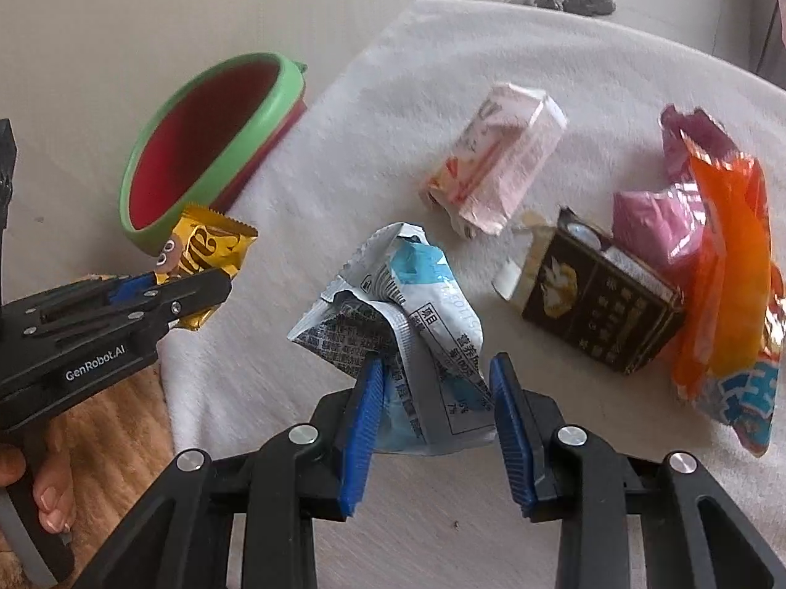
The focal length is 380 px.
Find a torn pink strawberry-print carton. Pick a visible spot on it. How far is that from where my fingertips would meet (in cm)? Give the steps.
Where the fingertips would meet: at (438, 376), depth ≈ 12.9 cm
Torn pink strawberry-print carton: at (491, 166), depth ≈ 19.2 cm
Forward = object depth − fingertip depth = 19.2 − 12.9 = 6.3 cm
Right of the fingertips ≈ 2.8 cm
Down from the fingertips ≈ -9.2 cm
Total distance = √(forward² + right² + down²) = √(6.3² + 2.8² + (-9.2)²) = 11.5 cm
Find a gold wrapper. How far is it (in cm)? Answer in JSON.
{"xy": [203, 241], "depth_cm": 16.9}
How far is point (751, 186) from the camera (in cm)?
11.4
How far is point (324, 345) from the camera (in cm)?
12.4
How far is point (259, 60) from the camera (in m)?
0.33
